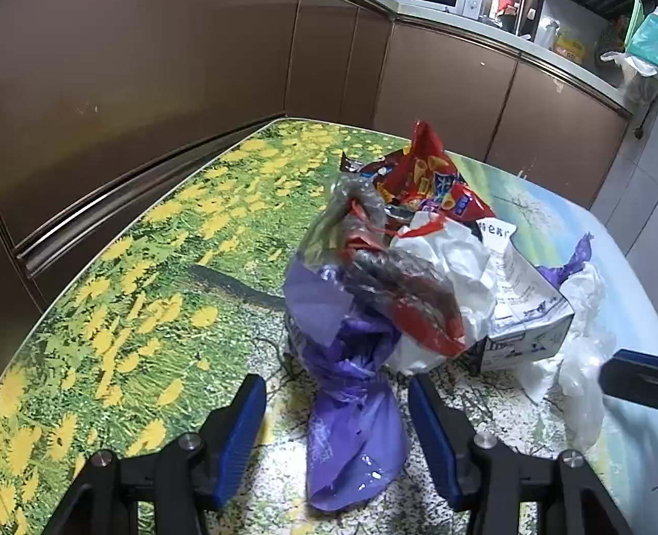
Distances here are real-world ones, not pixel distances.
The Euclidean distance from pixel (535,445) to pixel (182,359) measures 195 mm.
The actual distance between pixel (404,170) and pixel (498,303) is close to 122 mm.
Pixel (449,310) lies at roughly 102 mm from the camera.
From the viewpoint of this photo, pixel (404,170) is 225 mm away.
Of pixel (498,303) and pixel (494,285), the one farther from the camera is pixel (498,303).
